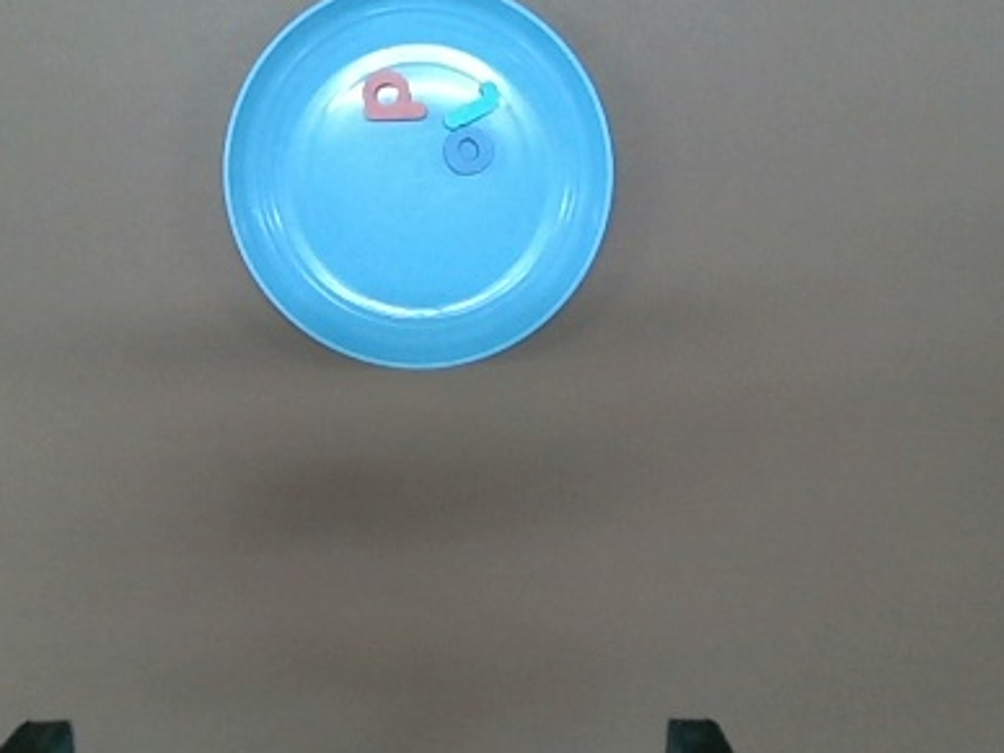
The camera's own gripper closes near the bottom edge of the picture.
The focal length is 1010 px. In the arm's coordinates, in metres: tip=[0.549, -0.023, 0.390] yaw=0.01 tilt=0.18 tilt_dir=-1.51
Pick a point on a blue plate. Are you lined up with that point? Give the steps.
Blue plate: at (420, 241)
Going straight down, the gripper lands at: (410, 284)
Error right in the image ~ 0.005 m
Error up in the image ~ 0.023 m
Image right, in the arm's axes = (cos(yaw), sin(yaw)) = (cos(0.01), sin(0.01)) = (1.000, 0.010)
Image up, in the arm's axes = (-sin(yaw), cos(yaw)) = (-0.010, 1.000)
Move = error right * image right + error up * image up = 0.005 * (1.000, 0.010) + 0.023 * (-0.010, 1.000) = (0.005, 0.023) m
Goal = tip + move = (0.549, -0.023) + (0.005, 0.023) = (0.554, 0.000) m
Length of the move = sqrt(0.005**2 + 0.023**2) = 0.024 m
Lined up (within 0.02 m)? 0.024 >= 0.02, so no
